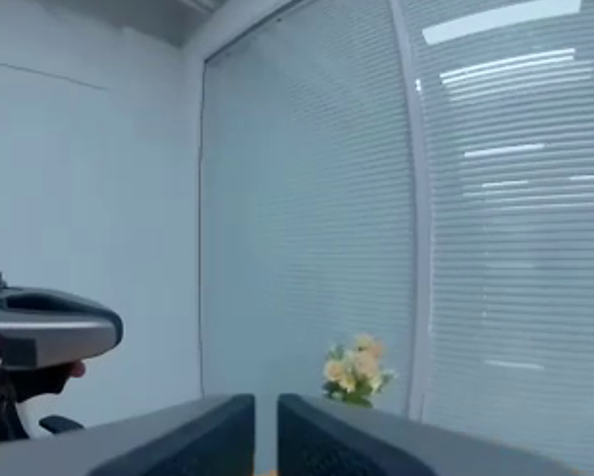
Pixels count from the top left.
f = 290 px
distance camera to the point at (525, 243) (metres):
0.659
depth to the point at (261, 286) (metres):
1.187
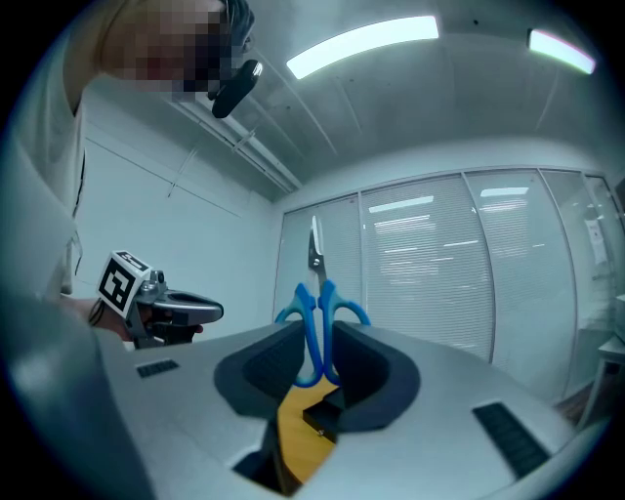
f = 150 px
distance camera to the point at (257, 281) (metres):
1.752
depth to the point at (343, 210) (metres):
1.572
